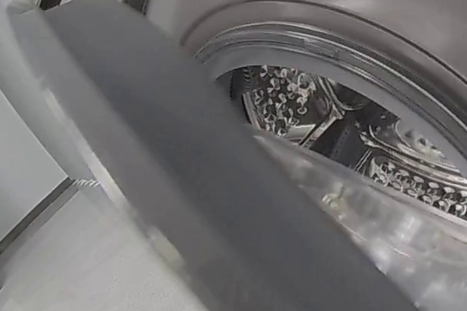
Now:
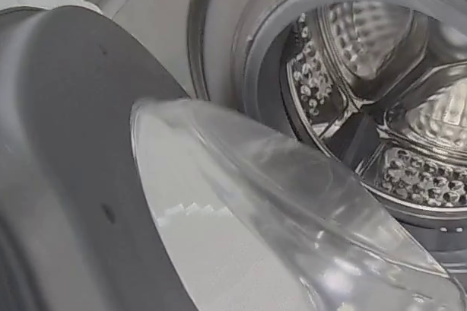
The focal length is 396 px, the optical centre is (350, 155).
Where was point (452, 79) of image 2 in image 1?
hidden
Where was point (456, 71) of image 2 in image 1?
hidden
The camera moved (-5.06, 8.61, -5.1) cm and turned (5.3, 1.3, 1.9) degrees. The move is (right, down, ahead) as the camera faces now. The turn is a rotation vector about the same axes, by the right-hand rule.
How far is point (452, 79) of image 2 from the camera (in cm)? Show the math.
In image 1: hidden, so can't triangulate
Depth ~ 60.8 cm
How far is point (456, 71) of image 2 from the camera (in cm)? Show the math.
In image 1: hidden, so can't triangulate
Depth ~ 59.9 cm
